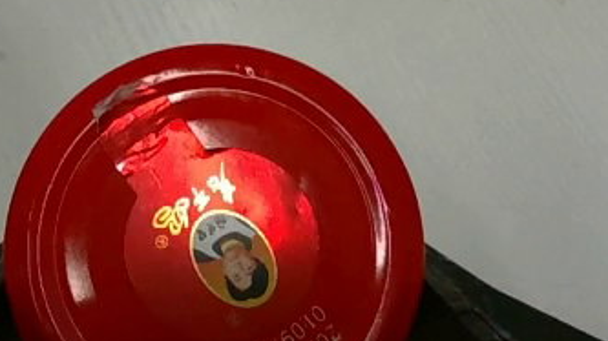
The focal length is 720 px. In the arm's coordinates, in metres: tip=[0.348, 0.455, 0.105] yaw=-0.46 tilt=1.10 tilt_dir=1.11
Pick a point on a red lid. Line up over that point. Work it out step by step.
Red lid: at (216, 247)
Spot straight below the gripper: (215, 245)
Error right in the image ≈ 0.001 m
Error up in the image ≈ -0.005 m
Image right, in the arm's axes = (cos(yaw), sin(yaw)) = (cos(-0.46), sin(-0.46)) = (0.896, -0.444)
Image up, in the arm's axes = (-sin(yaw), cos(yaw)) = (0.444, 0.896)
Move = error right · image right + error up · image up = 0.001 · (0.896, -0.444) + (-0.005) · (0.444, 0.896) = (-0.001, -0.005) m
Target = tip + move = (0.348, 0.455) + (-0.001, -0.005) = (0.347, 0.450) m
Length of the move = √((-0.001)² + (-0.005)²) = 0.005 m
Already lined up (within 0.02 m)? 0.005 < 0.02, so yes
